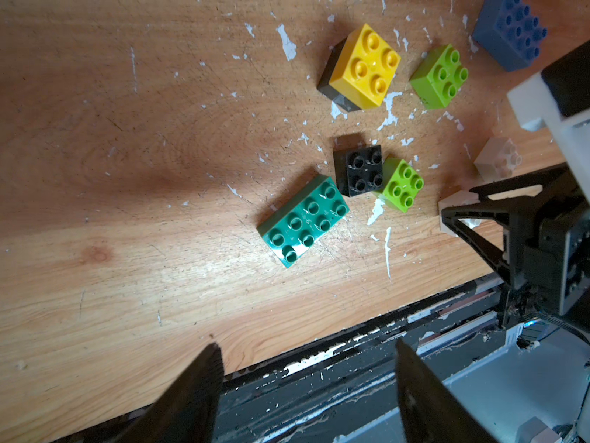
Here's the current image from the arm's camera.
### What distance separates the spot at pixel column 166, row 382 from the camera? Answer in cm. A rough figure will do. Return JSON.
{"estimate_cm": 20}

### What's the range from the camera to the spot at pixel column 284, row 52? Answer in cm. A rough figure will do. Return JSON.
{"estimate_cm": 16}

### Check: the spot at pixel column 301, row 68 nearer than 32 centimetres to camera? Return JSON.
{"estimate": true}

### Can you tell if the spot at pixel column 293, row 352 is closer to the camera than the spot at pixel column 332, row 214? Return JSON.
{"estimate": false}

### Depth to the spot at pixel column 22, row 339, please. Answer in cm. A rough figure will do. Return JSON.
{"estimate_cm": 16}

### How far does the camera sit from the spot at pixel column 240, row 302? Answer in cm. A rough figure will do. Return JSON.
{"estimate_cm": 20}

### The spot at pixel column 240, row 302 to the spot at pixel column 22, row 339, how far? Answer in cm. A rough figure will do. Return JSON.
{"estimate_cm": 13}

